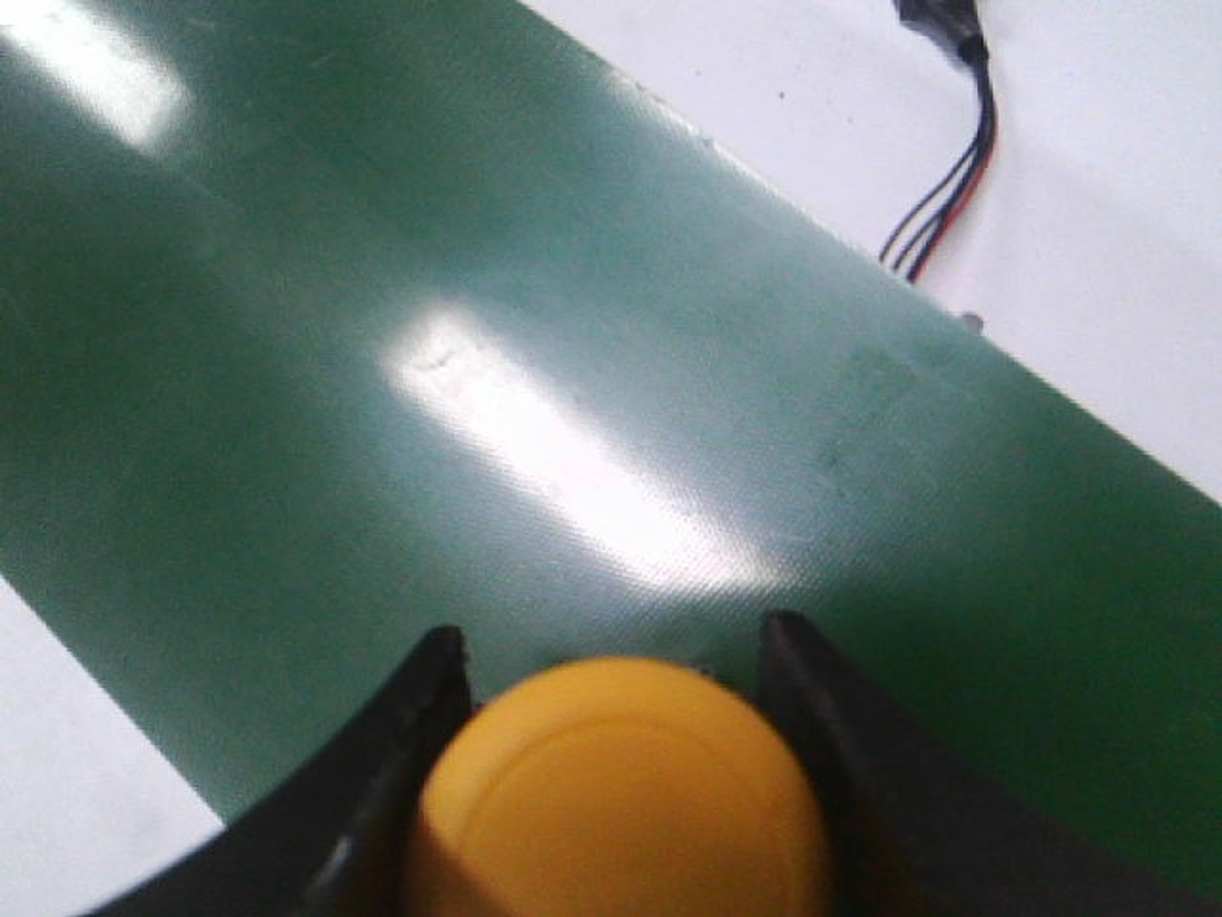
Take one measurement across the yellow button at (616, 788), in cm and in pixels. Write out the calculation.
Actual size: about 3.7 cm
Opposite edges: (426, 788), (808, 788)
Apparent size = 808 - 426 = 382 px
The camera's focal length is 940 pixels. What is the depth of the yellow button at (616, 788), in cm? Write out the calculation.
Depth = focal length * actual size / apparent size = 940 * 3.7 / 382 = 9.1 cm
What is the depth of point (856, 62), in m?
0.253
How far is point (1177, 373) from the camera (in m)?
0.226
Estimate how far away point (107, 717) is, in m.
0.242
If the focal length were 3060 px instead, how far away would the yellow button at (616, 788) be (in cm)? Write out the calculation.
Depth = focal length * actual size / apparent size = 3060 * 3.7 / 382 = 29.6 cm
